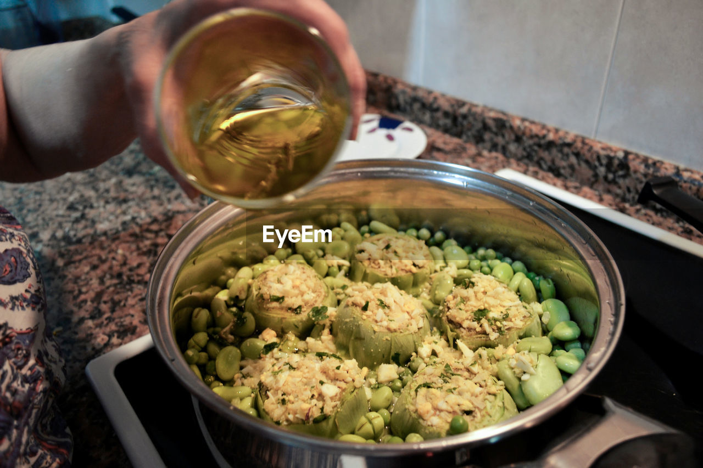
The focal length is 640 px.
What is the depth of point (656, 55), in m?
0.471
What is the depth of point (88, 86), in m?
0.356
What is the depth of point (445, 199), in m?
0.475
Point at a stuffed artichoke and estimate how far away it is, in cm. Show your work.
Location: (451, 400)
Edges: (393, 409), (508, 393)
Apparent size = sqrt((508 - 393)^2 + (409 - 393)^2) = 116 px
Actual size ≈ 6.4 cm
Distance from the camera = focal length * actual size / apparent size = 640 * 6.4 / 116 = 35.3 cm
